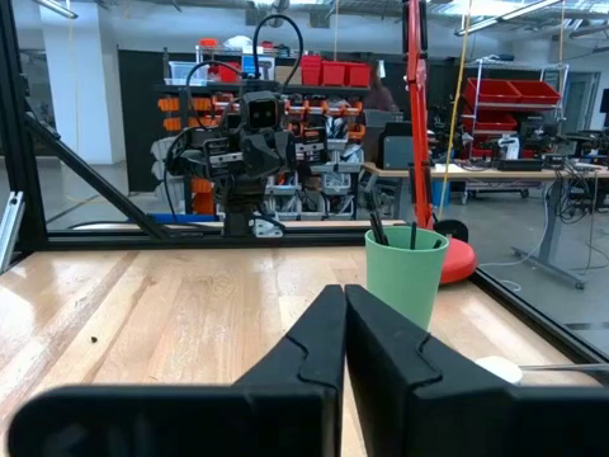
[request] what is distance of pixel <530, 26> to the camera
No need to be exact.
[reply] About 15 ft
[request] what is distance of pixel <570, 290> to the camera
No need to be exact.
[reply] About 8 ft
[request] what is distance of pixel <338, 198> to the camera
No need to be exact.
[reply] About 8 ft
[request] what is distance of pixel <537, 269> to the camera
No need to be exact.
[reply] About 9 ft
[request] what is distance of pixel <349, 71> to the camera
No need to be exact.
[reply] About 7 ft
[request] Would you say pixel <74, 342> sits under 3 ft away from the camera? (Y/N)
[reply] Y
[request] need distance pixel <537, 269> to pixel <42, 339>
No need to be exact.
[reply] About 10 ft
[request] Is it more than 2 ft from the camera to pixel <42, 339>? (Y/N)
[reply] N
